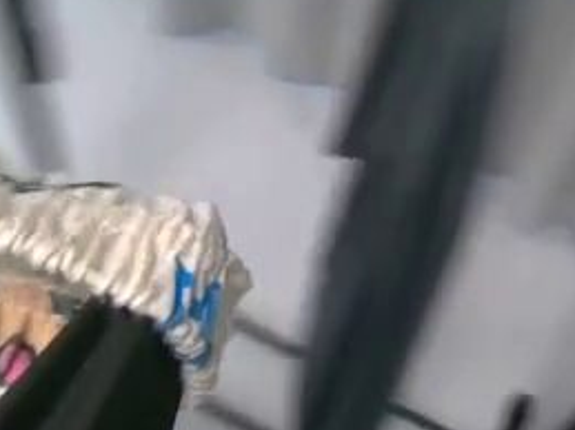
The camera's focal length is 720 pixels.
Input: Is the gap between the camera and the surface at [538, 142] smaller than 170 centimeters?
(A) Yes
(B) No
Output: A
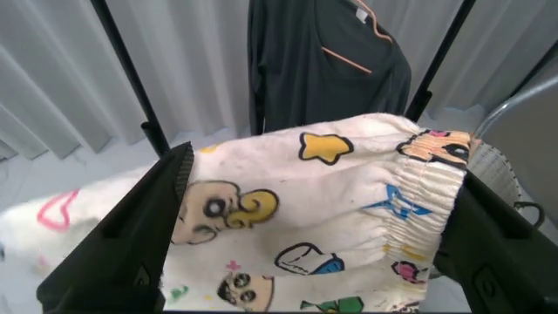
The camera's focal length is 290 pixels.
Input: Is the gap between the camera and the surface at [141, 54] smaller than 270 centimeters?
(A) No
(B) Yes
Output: B
